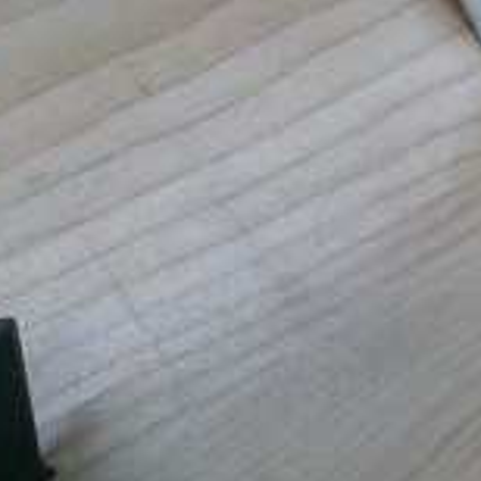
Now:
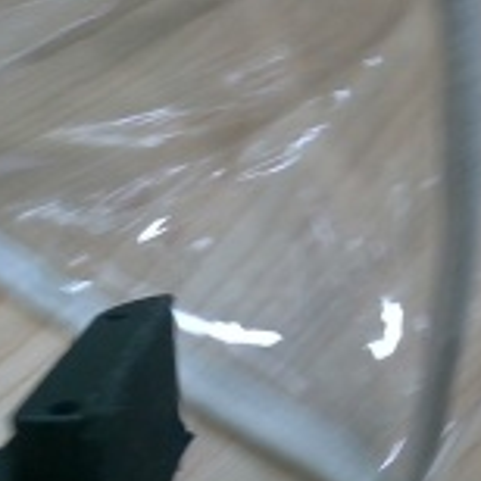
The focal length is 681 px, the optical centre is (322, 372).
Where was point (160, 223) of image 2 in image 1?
out of view
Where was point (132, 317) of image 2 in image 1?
on the gripper
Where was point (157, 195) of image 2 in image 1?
out of view
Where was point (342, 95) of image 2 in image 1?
out of view
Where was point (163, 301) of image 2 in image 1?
on the gripper
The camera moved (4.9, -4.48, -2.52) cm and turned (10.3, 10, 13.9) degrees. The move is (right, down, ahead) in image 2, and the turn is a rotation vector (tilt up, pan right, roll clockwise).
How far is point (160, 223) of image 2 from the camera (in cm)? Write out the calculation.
Match in image 1: out of view, so can't triangulate
Depth by eye ~ 19.6 cm
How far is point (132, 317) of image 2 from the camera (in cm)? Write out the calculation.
Match in image 1: it moves with the camera, so can't triangulate
Depth by eye ~ 9.8 cm
